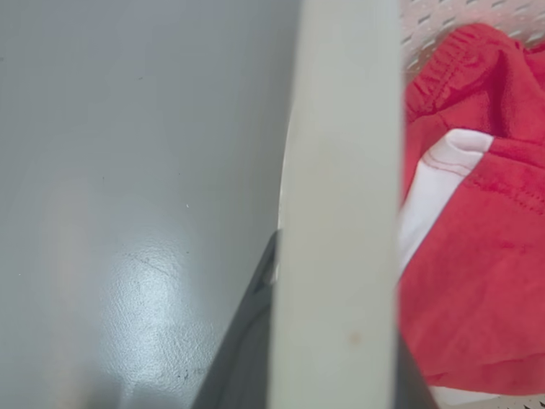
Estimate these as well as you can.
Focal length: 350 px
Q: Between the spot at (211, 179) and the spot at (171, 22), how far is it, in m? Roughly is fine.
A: Around 0.15m.
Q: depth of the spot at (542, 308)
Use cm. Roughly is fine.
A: About 13cm.
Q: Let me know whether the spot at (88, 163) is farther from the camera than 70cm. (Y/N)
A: N
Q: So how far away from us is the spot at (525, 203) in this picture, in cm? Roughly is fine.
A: Around 13cm.
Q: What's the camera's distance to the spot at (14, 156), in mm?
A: That's 318mm.
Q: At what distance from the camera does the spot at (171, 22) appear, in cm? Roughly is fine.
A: I'd say 33cm.
